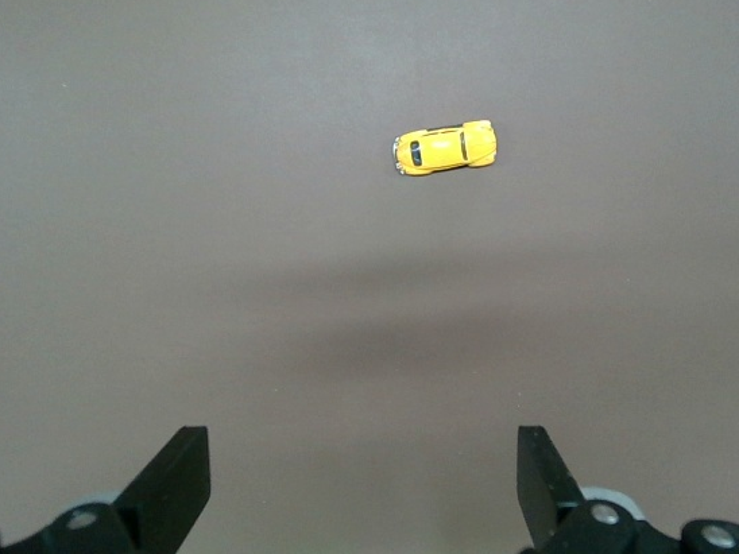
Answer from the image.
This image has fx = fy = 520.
the small yellow car offset left or right of the fingertips	0.054m to the right
vertical error from the gripper axis to the small yellow car, wrist view	0.120m up
jaw tips to the small yellow car forward along the gripper's pointing direction	0.403m
